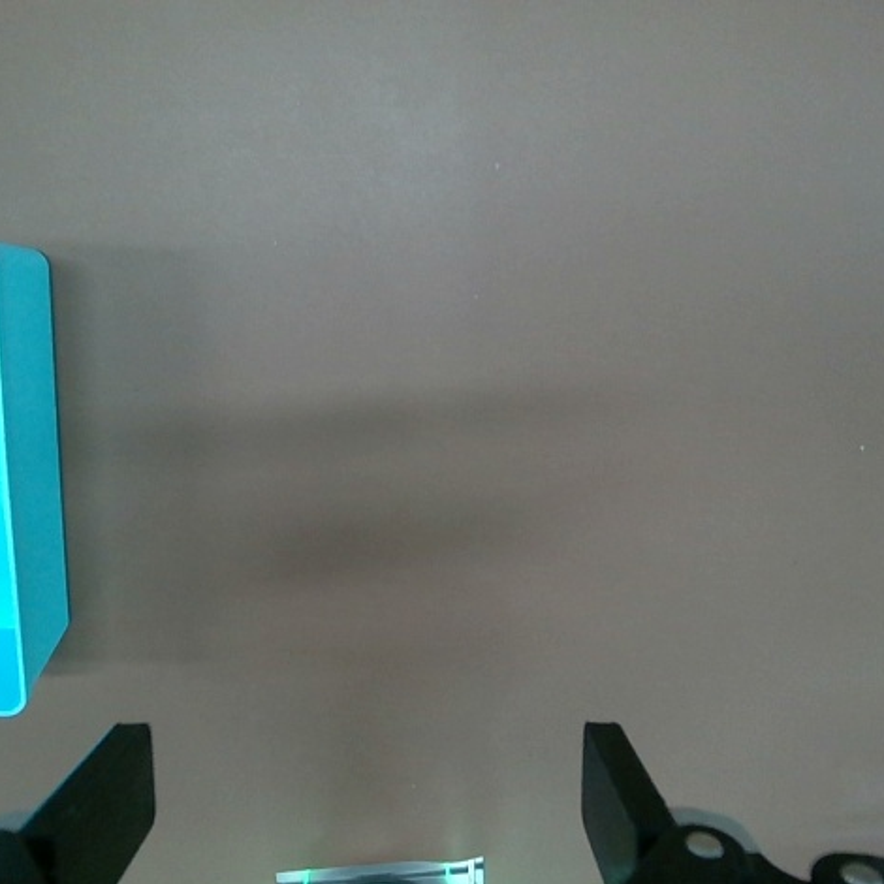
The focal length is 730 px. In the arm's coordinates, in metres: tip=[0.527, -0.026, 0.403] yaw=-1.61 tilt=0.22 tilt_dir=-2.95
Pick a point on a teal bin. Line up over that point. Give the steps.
Teal bin: pixel (40, 473)
Going straight down, the gripper lands at: (373, 382)
Gap right in the image: about -0.233 m
Gap up in the image: about -0.048 m
Image right, in the arm's axes = (cos(yaw), sin(yaw)) = (cos(-1.61), sin(-1.61)) = (-0.039, -0.999)
Image up, in the arm's axes = (-sin(yaw), cos(yaw)) = (0.999, -0.039)
Move = gap right * image right + gap up * image up = -0.233 * (-0.039, -0.999) + (-0.048) * (0.999, -0.039) = (-0.039, 0.235) m
New position = tip + move = (0.527, -0.026) + (-0.039, 0.235) = (0.488, 0.209) m
Length of the move = sqrt((-0.039)^2 + 0.235^2) = 0.238 m
Lined up before moving (within 0.02 m)? 0.238 >= 0.02, so no
